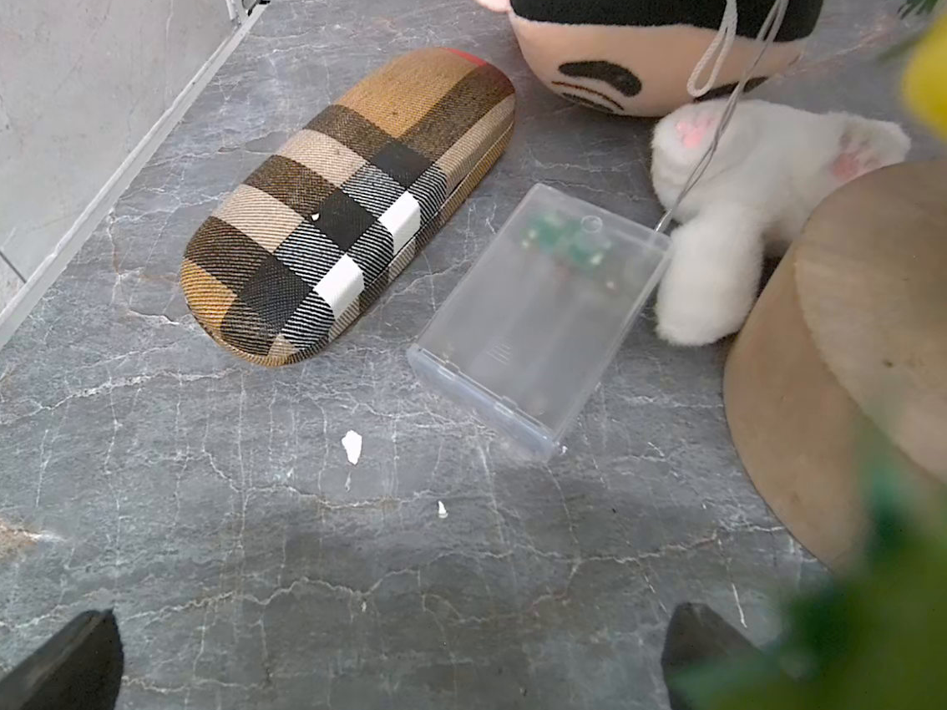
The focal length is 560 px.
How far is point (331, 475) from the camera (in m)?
0.172
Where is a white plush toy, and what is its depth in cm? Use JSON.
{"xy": [754, 201], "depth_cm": 17.7}
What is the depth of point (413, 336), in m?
0.199
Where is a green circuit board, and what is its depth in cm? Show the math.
Position in the image: (562, 245)
Edges: (528, 223), (607, 257)
Size in pixels = √((607 - 528)² + (257 - 223)²) = 86 px
Actual size ≈ 3.1 cm
Distance from the camera = focal length × actual size / size in pixels = 560 × 3.1 / 86 = 20.2 cm
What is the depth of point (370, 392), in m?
0.188
